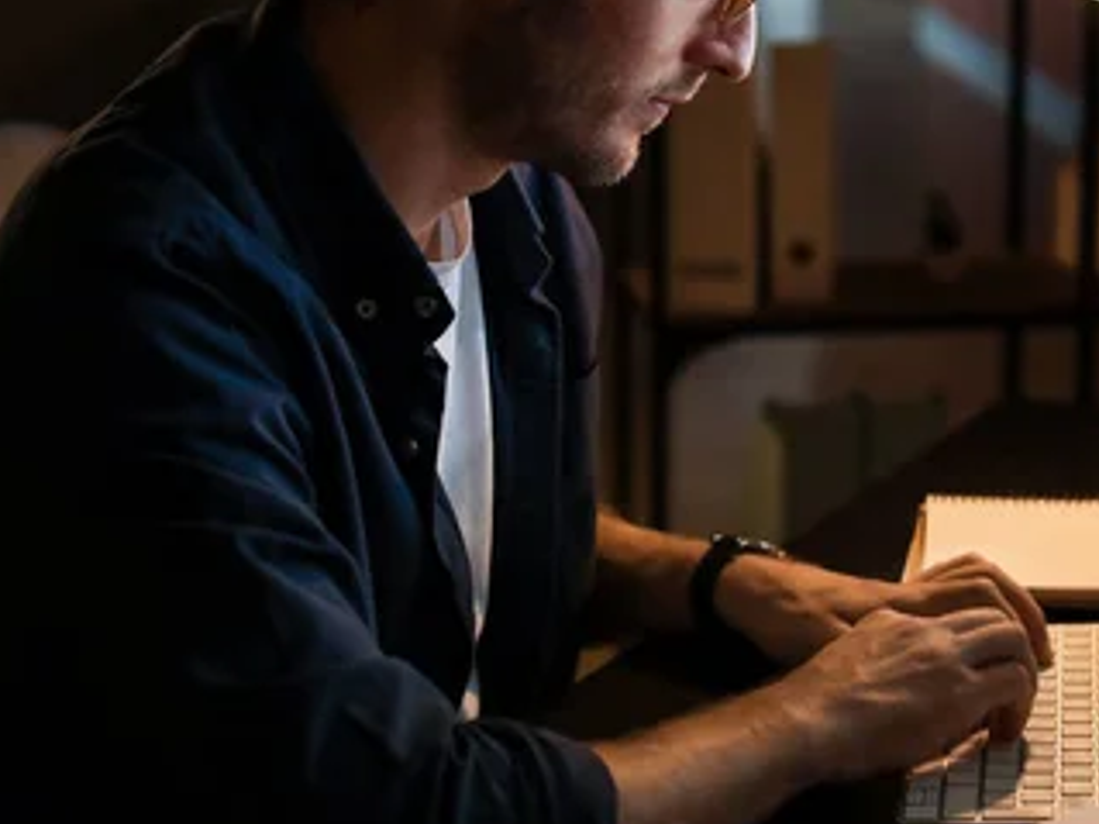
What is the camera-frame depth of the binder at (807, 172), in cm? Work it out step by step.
Opposite edges: (801, 42), (804, 304)
Real size parallel to the image plane ~ 32.5 cm
Size in the image = sqrt((804 - 801)**2 + (304 - 42)**2) = 262 px
Focal length ~ 2540 px
Distance = focal length * real size / size in the image = 2540 * 32.5 / 262 = 315.1 cm
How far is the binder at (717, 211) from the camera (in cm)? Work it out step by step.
Opposite edges: (713, 83), (712, 313)
Real size parallel to the image plane ~ 28.3 cm
Size in the image = sqrt((713 - 712)**2 + (313 - 83)**2) = 230 px
Distance = focal length * real size / size in the image = 2540 * 28.3 / 230 = 312.5 cm
